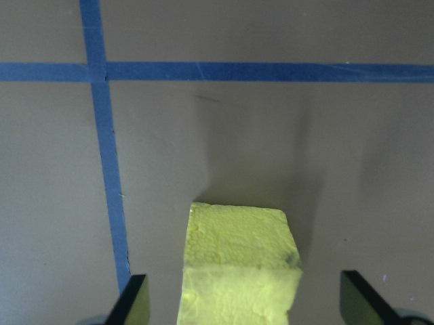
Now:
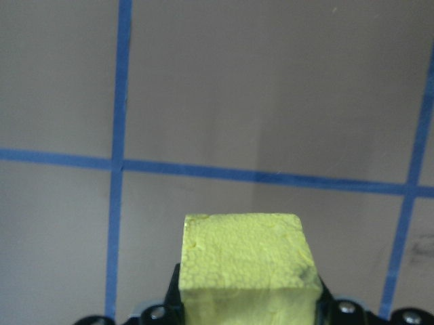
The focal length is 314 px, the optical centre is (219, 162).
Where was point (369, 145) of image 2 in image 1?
out of view
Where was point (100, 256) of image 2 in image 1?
[97, 204]
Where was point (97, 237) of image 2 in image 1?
[89, 180]
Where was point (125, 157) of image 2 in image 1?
[108, 59]
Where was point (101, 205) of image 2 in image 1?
[85, 135]
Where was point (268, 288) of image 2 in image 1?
moved
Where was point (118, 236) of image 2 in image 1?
[117, 176]
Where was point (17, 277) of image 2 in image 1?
out of view
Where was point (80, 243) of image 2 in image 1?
[66, 190]
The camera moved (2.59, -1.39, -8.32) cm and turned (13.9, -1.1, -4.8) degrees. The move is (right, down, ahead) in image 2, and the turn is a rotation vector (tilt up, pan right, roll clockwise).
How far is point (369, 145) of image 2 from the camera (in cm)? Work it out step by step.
In image 1: out of view, so can't triangulate
Estimated depth ≈ 25.0 cm
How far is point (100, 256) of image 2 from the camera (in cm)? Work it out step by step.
In image 1: (97, 204)
Lens distortion: small
Corrected for the turn = (97, 204) rotated by (-13.9, 1.1, 4.8) degrees = (90, 274)
Disparity in y = 274 - 256 = 18 px
Pixels from centre = 274 - 162 = 112 px
Depth = (focal length × move down - pixels from centre × move ahead) / disparity = (314 × (-1.39) - 112 × (-8.32)) / 18 = (-436.46 - (-931.84)) / 18 = 495.38 / 18 = 27.5 cm
